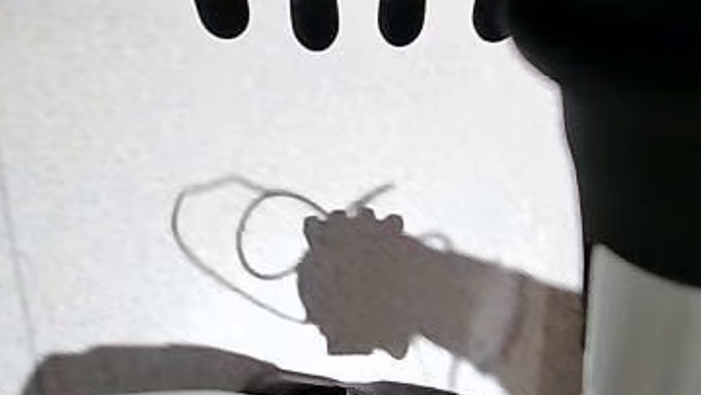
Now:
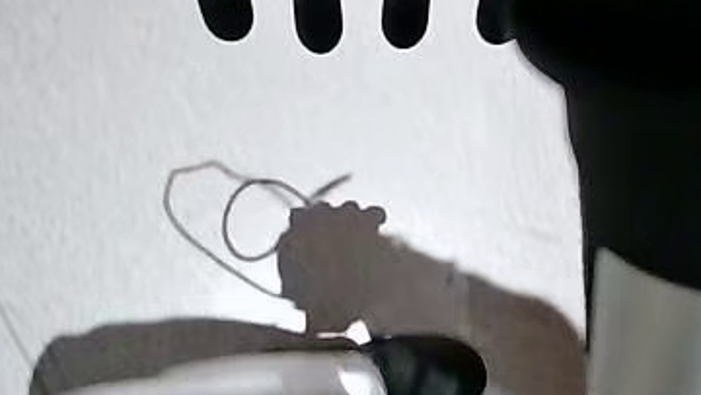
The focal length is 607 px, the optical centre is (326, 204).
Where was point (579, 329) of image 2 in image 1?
out of view
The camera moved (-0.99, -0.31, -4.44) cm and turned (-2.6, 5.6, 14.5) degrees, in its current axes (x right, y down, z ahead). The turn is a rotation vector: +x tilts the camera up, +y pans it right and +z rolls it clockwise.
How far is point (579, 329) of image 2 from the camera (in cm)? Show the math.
Match in image 1: out of view, so can't triangulate
Depth ~ 54.2 cm
